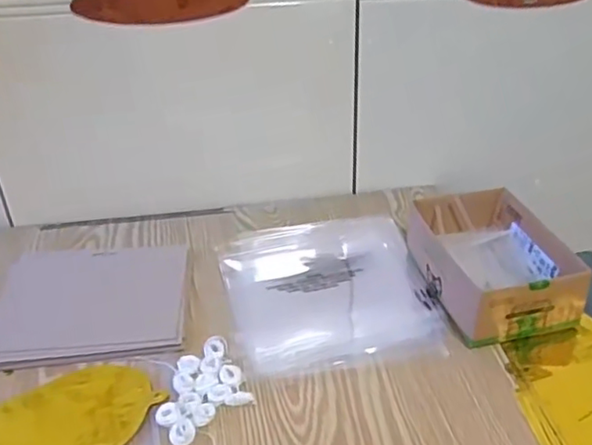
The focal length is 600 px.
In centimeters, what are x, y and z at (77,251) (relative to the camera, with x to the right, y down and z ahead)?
(-26.4, 3.4, 74.1)

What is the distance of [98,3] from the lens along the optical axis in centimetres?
70.4

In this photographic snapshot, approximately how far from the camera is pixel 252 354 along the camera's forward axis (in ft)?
1.916

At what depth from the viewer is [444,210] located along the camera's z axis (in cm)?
71.5

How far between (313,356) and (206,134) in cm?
37.6

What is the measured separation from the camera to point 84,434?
51.8 centimetres

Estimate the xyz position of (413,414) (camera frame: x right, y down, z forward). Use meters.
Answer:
(0.103, 0.168, 0.523)

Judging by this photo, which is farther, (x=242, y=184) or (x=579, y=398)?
(x=242, y=184)

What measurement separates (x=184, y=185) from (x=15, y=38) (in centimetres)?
27.2

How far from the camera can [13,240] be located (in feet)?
2.569

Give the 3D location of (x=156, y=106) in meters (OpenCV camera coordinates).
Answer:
(-0.182, -0.151, 0.798)

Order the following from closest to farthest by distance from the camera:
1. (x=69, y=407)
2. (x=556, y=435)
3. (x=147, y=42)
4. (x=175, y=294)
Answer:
(x=556, y=435), (x=69, y=407), (x=175, y=294), (x=147, y=42)

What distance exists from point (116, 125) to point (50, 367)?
1.096 feet

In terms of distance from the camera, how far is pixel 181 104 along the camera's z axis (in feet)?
2.632

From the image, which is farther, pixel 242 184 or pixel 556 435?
pixel 242 184

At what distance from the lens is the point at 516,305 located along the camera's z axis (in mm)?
575

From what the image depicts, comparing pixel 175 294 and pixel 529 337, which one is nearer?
pixel 529 337

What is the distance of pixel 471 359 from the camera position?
57.7cm

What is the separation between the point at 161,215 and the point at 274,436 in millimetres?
425

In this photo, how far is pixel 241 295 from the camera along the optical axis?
66.7 centimetres

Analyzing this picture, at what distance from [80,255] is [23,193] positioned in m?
0.145

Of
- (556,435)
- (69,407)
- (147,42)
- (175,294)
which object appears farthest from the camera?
(147,42)

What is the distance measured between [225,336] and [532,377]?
30.0cm
